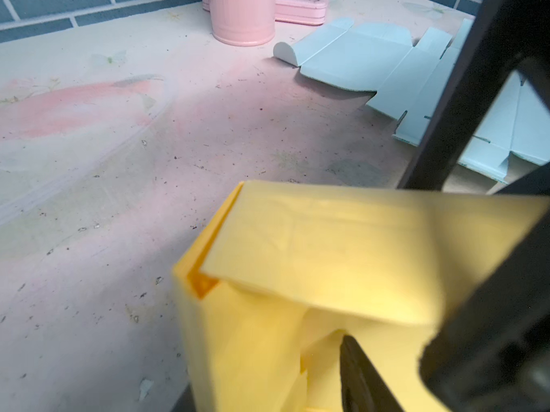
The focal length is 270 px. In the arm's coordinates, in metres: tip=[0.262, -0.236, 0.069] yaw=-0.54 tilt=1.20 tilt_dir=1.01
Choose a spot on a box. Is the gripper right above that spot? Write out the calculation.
Box: pixel (325, 246)
Going straight down, the gripper lands at: (272, 385)
Gap right in the picture ≈ 0.007 m
Gap up in the picture ≈ 0.008 m
Picture right, in the arm's axes = (cos(yaw), sin(yaw)) = (cos(-0.54), sin(-0.54)) = (0.858, -0.514)
Picture up, in the arm's axes = (-sin(yaw), cos(yaw)) = (0.514, 0.858)
Move = gap right × picture right + gap up × picture up = 0.007 × (0.858, -0.514) + 0.008 × (0.514, 0.858) = (0.010, 0.003) m
New position = tip + move = (0.262, -0.236) + (0.010, 0.003) = (0.272, -0.233) m
Distance to move = √(0.010² + 0.003²) = 0.010 m
Lined up (within 0.02 m)? 0.010 < 0.02, so yes
